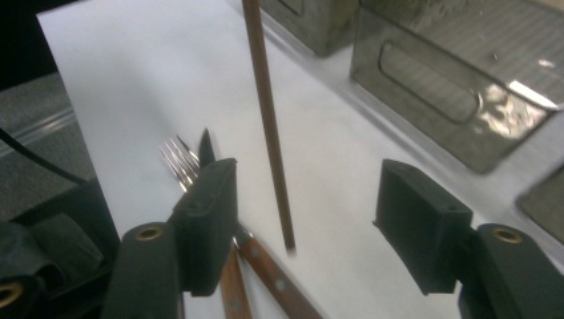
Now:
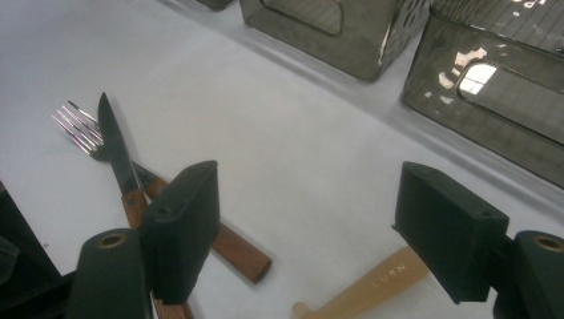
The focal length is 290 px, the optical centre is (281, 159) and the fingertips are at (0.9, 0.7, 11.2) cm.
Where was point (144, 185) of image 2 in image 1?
[239, 246]
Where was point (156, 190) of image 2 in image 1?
[250, 252]
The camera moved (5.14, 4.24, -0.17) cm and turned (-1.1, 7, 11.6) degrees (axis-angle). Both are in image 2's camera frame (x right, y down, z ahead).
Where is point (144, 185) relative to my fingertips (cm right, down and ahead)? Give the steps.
In image 1: (239, 246)
Lens distortion: small
With the camera's turn undone = (239, 246) rotated by (1.1, -7, -11.6) degrees = (221, 252)
Disparity in x = 221 - 144 = 77 px
Pixels from centre = 221 - 281 = -60 px
Depth = (focal length * move right - pixels from centre * move ahead) / disparity = (290 * 5.14 - (-60) * (-0.17)) / 77 = (1490.6 - 10.2) / 77 = 1480.4 / 77 = 19.2 cm
Right of the camera = (x - centre x) * depth / focal length = (144 - 281) * 19.2 / 290 = -9.1 cm
Down from the camera = (y - centre y) * depth / focal length = (185 - 159) * 19.2 / 290 = 1.7 cm
From the fingertips = (right, down, depth) - fingertips = (-9.1, 1.7, 19.2) - (0.9, 0.7, 11.2) = (-10.0, 1.0, 8.0) cm
If I closed now, would that point be between the fingertips? no
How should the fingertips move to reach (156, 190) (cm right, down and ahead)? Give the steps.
In image 1: (250, 252)
Lens distortion: small
With the camera's turn undone = (250, 252) rotated by (1.1, -7, -11.6) degrees = (233, 255)
Disparity in x = 233 - 156 = 77 px
Pixels from centre = 233 - 281 = -48 px
Depth = (focal length * move right - pixels from centre * move ahead) / disparity = (290 * 5.14 - (-48) * (-0.17)) / 77 = (1490.6 - 8.16) / 77 = 1482.44 / 77 = 19.3 cm
Right of the camera = (x - centre x) * depth / focal length = (156 - 281) * 19.3 / 290 = -8.3 cm
Down from the camera = (y - centre y) * depth / focal length = (190 - 159) * 19.3 / 290 = 2.1 cm
From the fingertips = (right, down, depth) - fingertips = (-8.3, 2.1, 19.3) - (0.9, 0.7, 11.2) = (-9.2, 1.4, 8.1) cm
If I closed now, would that point be between the fingertips? no
